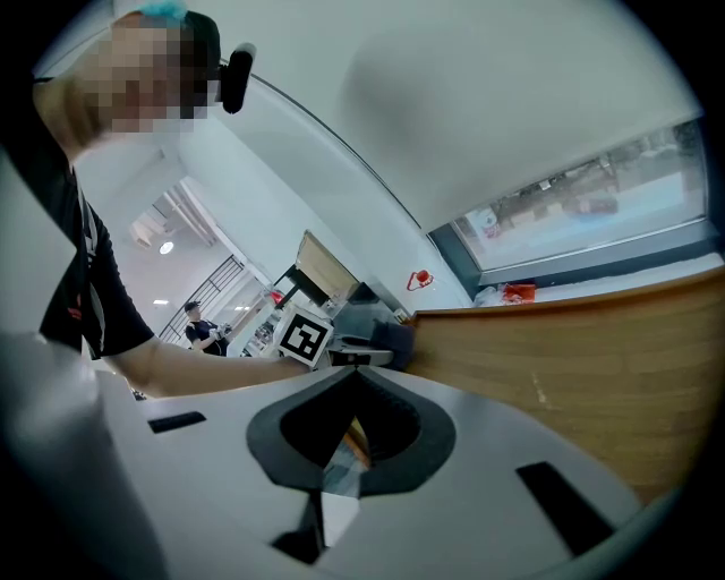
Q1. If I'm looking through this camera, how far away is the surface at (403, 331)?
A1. 293 millimetres

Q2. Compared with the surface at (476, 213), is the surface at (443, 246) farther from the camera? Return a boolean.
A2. false

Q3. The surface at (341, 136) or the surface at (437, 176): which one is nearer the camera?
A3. the surface at (437, 176)

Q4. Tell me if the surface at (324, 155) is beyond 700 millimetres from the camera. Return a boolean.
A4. false

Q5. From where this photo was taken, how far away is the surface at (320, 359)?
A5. 234 millimetres

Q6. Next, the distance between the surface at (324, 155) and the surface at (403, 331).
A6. 507 millimetres

